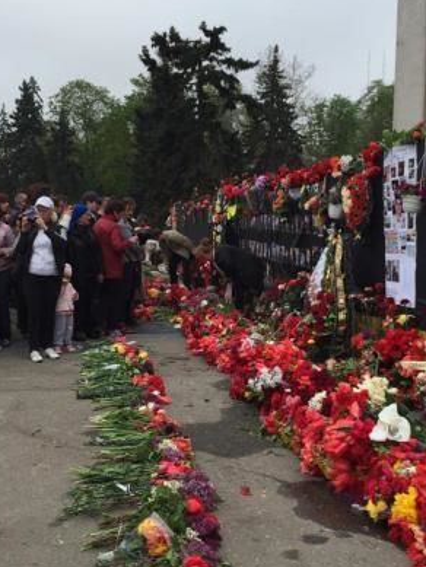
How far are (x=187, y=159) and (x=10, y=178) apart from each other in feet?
79.0

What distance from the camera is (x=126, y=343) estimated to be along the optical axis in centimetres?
979

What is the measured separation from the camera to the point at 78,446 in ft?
18.7

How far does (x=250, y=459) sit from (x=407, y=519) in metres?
1.74

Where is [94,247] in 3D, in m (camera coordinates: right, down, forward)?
(-1.68, -0.52, 10.29)

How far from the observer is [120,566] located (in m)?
3.68

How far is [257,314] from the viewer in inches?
434

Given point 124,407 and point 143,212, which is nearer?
point 124,407

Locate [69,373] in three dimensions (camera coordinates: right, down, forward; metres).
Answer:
(-1.64, 1.03, 8.22)

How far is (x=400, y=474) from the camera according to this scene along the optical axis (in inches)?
171

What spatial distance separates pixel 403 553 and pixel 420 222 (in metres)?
4.13

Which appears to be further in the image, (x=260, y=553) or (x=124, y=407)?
(x=124, y=407)

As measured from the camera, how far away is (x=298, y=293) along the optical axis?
1005cm

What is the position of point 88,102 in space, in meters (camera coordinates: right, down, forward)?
(-12.57, -18.19, 73.76)

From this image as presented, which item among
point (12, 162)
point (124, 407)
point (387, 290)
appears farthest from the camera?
point (12, 162)

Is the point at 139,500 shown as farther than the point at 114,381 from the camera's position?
No

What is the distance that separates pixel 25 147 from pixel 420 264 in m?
58.2

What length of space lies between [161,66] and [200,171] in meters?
6.98

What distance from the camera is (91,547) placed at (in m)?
3.97

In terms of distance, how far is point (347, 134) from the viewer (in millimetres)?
64713

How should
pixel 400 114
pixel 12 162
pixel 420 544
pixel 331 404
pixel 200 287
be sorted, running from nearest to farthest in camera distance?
pixel 420 544 → pixel 331 404 → pixel 200 287 → pixel 400 114 → pixel 12 162

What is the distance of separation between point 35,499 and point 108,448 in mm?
876

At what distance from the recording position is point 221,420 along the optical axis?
666cm
